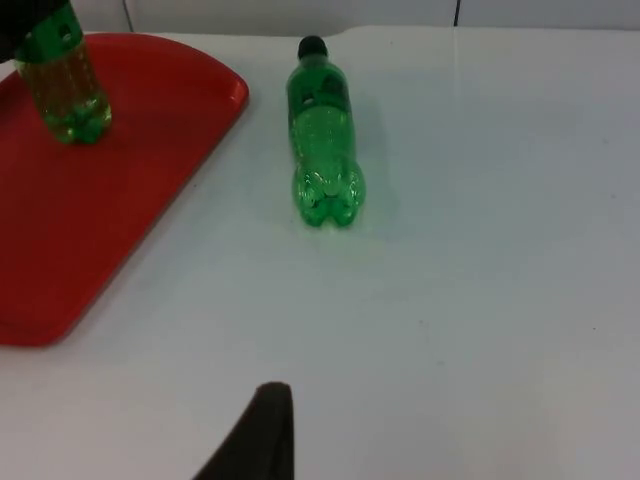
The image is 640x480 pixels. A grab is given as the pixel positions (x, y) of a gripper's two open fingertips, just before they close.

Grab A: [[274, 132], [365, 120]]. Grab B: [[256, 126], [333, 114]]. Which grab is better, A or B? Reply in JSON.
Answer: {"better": "A", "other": "finger_hits_object"}

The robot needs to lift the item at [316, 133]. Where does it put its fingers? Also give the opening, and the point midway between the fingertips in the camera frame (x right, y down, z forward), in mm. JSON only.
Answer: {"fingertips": [[276, 120], [360, 113]], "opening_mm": 78, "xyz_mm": [0, -130, 562]}

